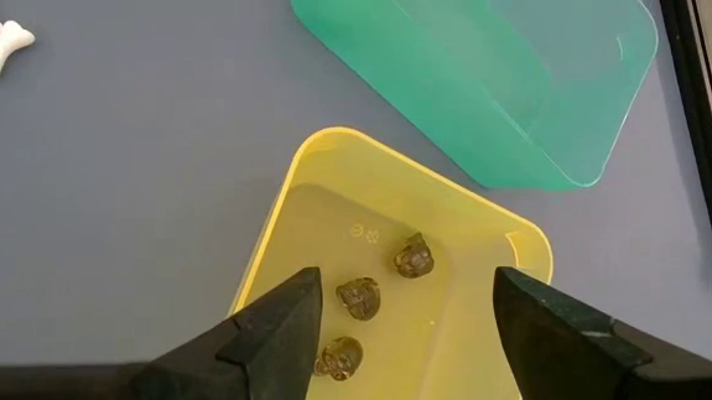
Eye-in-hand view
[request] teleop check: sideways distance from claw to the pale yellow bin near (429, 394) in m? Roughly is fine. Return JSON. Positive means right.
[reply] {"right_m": 0.02}
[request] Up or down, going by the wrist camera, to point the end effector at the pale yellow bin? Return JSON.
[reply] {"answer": "down"}
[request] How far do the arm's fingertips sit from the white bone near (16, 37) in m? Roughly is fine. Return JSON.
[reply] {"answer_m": 0.18}
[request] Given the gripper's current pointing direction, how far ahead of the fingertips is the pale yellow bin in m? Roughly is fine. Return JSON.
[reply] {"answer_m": 0.07}
